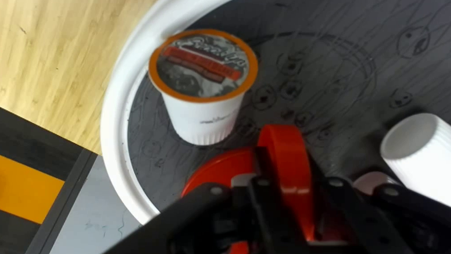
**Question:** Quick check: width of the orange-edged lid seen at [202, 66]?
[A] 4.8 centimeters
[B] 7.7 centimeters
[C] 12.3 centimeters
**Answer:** A

